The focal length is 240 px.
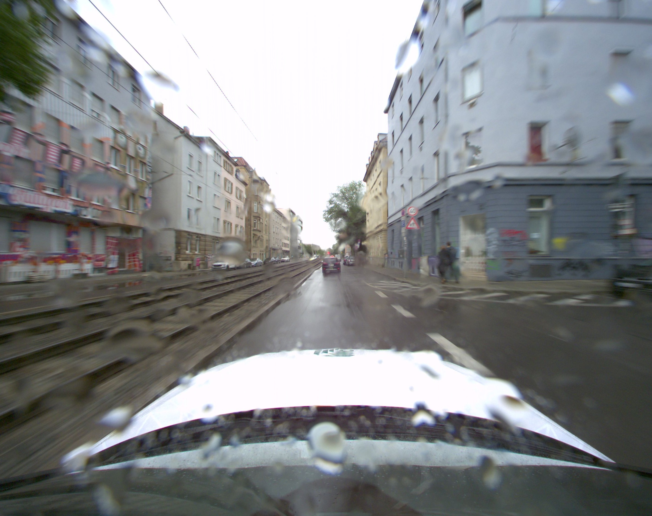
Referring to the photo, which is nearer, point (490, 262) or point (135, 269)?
point (490, 262)

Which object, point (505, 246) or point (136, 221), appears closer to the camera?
point (505, 246)

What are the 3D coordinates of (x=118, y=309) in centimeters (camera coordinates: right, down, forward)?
(-586, 144, 676)

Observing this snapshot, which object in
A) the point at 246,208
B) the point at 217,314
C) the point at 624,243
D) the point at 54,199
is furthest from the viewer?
the point at 246,208

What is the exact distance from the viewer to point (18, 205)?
45.1 ft

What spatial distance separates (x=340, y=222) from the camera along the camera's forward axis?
200ft

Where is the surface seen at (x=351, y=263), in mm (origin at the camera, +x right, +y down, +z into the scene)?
(3092, 968, 36252)

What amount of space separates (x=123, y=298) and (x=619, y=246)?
67.9 feet

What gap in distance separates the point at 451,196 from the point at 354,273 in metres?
9.93

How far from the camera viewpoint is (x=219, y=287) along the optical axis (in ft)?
39.8

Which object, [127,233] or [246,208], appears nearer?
[127,233]

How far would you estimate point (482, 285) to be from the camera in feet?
33.1

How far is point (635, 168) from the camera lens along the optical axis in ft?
36.4

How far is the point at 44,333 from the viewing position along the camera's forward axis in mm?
4988

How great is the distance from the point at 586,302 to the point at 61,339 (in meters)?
13.0

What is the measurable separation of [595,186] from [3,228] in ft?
101

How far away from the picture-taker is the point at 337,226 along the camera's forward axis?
196 feet

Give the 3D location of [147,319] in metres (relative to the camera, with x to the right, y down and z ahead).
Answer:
(-4.34, 1.46, 5.77)

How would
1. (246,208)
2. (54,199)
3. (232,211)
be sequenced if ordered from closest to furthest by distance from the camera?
1. (54,199)
2. (232,211)
3. (246,208)

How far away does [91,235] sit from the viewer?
19.2 metres

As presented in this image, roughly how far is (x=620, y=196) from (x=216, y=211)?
37740mm

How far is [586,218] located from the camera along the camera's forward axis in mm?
11032

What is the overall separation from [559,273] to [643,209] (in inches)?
188
